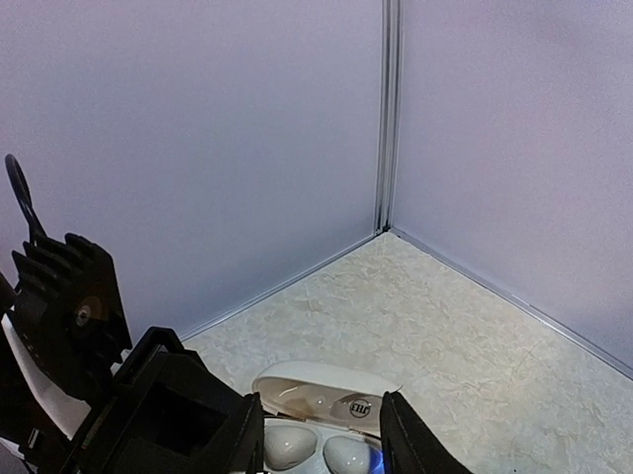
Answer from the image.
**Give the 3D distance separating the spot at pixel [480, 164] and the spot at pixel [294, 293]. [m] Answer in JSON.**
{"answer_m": 0.431}

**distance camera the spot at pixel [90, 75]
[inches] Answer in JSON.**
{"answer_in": 12.6}

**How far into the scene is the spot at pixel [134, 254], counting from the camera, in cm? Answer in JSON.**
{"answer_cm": 46.6}

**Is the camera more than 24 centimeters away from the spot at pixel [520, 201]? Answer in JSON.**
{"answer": true}

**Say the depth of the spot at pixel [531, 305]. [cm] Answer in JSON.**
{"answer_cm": 57.4}

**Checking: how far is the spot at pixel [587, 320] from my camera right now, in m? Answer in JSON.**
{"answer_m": 0.481}

